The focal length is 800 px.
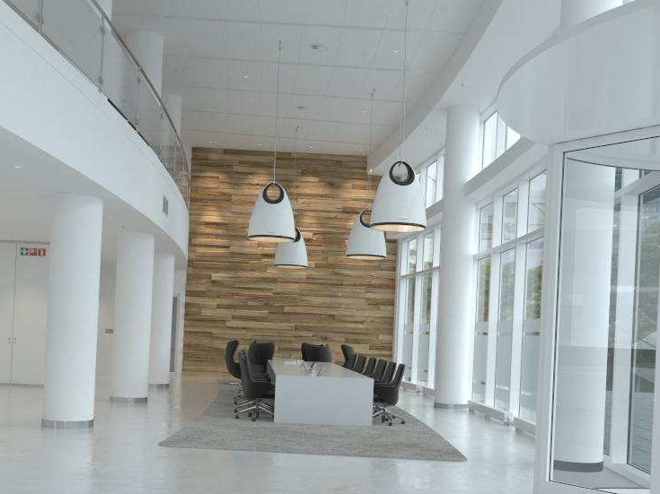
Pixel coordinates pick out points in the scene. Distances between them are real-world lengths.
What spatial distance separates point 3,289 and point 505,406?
34.9ft

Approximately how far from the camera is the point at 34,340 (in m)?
16.7

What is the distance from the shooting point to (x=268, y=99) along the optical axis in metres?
18.7

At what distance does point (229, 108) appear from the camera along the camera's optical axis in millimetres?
19435

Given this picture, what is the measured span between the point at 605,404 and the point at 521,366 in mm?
7352

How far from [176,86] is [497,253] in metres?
7.92

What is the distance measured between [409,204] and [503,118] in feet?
19.0

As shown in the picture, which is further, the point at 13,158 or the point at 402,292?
the point at 402,292

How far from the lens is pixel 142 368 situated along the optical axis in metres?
14.1

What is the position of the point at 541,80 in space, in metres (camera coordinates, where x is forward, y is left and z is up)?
(5.44, -1.39, 1.09)

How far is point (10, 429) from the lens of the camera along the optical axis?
32.2 ft

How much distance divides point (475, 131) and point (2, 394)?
34.8 ft

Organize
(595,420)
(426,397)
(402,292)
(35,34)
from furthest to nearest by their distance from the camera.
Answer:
(402,292) → (426,397) → (35,34) → (595,420)

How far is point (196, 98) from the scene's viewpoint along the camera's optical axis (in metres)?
18.7

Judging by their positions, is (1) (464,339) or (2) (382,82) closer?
(1) (464,339)

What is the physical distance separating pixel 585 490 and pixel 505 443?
4422 mm

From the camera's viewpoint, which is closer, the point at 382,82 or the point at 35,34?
the point at 35,34

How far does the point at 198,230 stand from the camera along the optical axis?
23.4m

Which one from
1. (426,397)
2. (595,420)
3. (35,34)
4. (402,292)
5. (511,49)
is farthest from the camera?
(402,292)

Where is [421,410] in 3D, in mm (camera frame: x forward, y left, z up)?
(15284, -1783, -3172)

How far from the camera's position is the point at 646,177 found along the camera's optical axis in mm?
6440

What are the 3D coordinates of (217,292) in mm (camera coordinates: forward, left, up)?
(23215, 3284, -1341)

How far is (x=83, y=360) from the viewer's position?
407 inches
